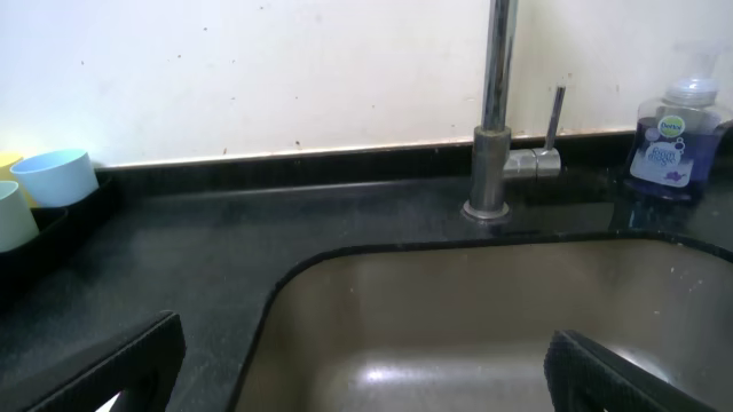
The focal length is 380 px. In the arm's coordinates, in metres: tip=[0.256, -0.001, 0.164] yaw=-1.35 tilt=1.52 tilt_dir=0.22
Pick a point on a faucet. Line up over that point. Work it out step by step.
Faucet: at (499, 164)
Spot straight below the gripper: below the image
Offset right in the image ≈ 0.124 m
Offset up in the image ≈ 0.290 m
Image right, in the arm's axes = (cos(yaw), sin(yaw)) = (cos(-1.35), sin(-1.35)) = (0.219, -0.976)
Image up, in the arm's axes = (-sin(yaw), cos(yaw)) = (0.976, 0.219)
Move = offset right * image right + offset up * image up = 0.124 * (0.219, -0.976) + 0.290 * (0.976, 0.219) = (0.310, -0.058) m
New position = tip + move = (0.256, -0.001) + (0.310, -0.058) = (0.566, -0.059) m
Length of the move = sqrt(0.310^2 + (-0.058)^2) = 0.315 m
Lined up before moving (within 0.02 m)? 0.315 >= 0.02, so no
